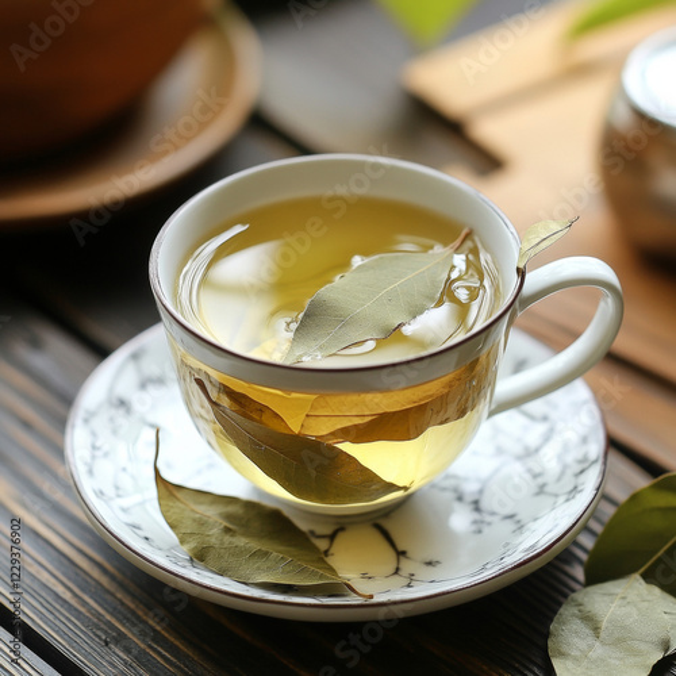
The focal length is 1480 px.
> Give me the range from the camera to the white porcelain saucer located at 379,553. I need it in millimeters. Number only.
396
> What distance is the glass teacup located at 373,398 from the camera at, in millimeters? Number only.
365
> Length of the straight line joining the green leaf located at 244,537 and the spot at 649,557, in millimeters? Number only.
107
